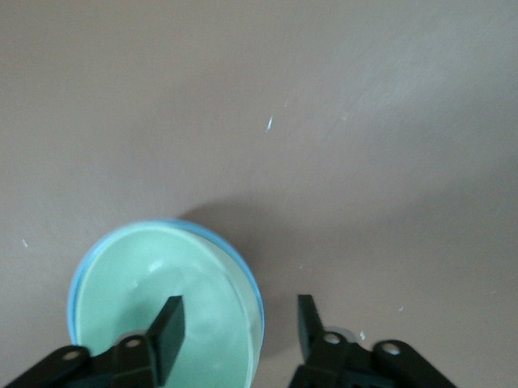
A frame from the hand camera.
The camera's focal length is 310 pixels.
How far is the blue bowl at <243, 263> in front of your fingers, counting only the direction they point?
Answer:
Approximately 6.1 cm
